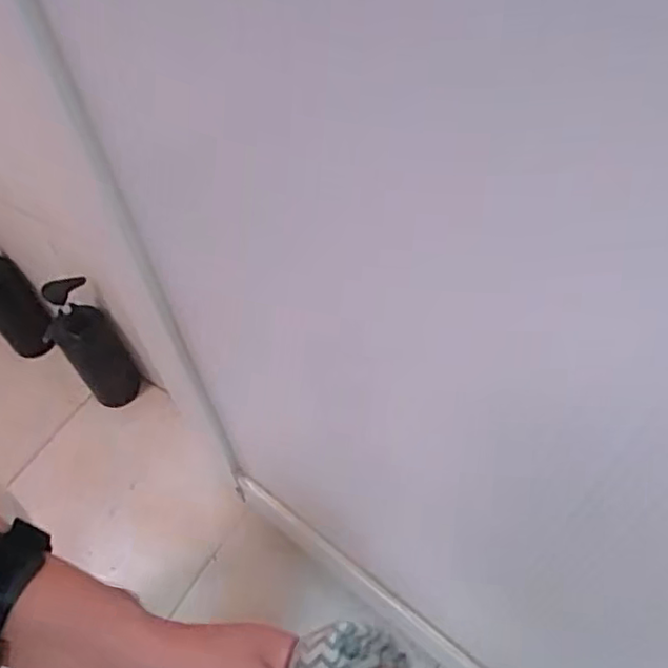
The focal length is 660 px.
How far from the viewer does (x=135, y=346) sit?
2.810 ft

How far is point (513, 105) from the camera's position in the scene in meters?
0.288

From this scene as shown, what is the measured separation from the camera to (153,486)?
87.3 centimetres

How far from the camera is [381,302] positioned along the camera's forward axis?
0.445 metres

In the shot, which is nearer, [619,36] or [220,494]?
[619,36]

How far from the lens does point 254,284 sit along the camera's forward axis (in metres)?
0.451

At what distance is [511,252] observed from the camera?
39.1 centimetres

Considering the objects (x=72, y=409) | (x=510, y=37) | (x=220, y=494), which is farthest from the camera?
(x=72, y=409)

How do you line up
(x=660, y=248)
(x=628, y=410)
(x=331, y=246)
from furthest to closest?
(x=628, y=410)
(x=331, y=246)
(x=660, y=248)

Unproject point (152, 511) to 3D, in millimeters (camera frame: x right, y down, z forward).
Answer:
(-246, 241, 863)

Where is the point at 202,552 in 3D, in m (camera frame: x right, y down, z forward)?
(-0.175, 0.291, 0.841)

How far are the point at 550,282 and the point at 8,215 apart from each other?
0.649 meters

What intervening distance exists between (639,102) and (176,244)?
0.273 m

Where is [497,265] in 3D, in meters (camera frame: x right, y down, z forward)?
(0.097, -0.039, 0.402)

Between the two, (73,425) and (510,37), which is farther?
(73,425)

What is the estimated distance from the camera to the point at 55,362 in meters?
0.994

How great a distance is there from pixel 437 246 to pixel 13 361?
2.670 ft

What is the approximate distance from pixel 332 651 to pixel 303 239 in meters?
0.238

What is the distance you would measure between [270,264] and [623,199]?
0.207 metres

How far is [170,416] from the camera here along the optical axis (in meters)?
0.918

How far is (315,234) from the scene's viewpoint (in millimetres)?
401

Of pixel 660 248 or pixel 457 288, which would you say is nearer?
pixel 660 248

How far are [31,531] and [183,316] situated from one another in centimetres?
19.8
